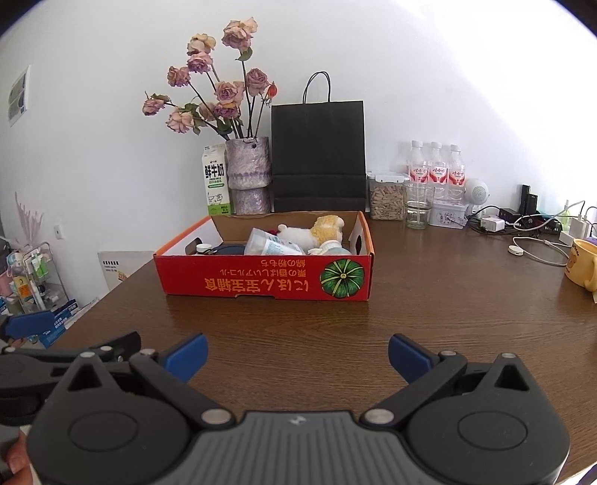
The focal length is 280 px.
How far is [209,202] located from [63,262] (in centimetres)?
127.3

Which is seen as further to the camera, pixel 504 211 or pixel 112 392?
pixel 504 211

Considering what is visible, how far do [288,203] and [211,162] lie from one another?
0.274m

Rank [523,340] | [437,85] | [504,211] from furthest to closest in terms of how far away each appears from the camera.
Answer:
[504,211] > [437,85] > [523,340]

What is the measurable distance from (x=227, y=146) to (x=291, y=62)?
13.29 inches

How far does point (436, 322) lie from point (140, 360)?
34.8 centimetres

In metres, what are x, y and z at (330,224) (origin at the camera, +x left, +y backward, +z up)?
(-0.058, -0.517, 0.084)

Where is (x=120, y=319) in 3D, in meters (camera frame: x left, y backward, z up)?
(0.282, -0.368, -0.079)

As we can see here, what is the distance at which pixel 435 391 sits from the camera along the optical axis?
0.063 metres

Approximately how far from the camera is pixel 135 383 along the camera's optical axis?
0.072 m

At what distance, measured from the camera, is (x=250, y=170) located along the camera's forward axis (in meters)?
0.744

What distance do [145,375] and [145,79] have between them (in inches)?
45.68

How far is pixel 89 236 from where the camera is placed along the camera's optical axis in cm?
113.1

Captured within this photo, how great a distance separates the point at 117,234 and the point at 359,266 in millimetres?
1188

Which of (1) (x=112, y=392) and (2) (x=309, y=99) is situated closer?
(1) (x=112, y=392)

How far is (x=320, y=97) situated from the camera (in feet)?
2.312

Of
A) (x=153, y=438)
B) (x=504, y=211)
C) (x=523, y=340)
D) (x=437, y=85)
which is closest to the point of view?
(x=153, y=438)

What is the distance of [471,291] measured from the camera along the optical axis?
1.276ft

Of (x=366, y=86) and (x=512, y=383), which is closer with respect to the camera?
(x=512, y=383)

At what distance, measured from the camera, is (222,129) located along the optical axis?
0.700 meters

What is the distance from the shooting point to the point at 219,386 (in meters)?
0.260

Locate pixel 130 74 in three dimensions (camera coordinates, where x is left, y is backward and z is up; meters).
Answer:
(0.677, -0.746, 0.784)

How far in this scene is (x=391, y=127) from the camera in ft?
2.367
